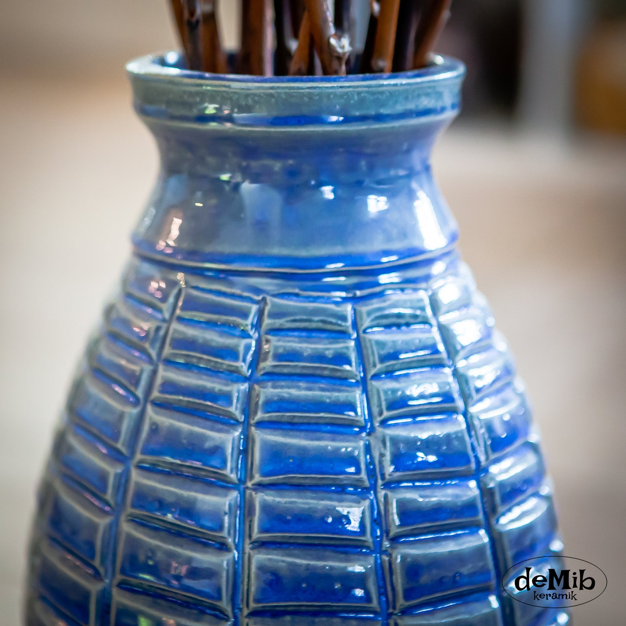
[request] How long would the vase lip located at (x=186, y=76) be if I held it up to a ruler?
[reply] 9.0 cm
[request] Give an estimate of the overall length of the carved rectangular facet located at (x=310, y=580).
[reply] 3.4 cm
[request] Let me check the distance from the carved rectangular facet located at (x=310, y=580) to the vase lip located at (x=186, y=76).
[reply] 13.7 cm
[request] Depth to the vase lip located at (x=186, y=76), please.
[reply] 33.4 cm
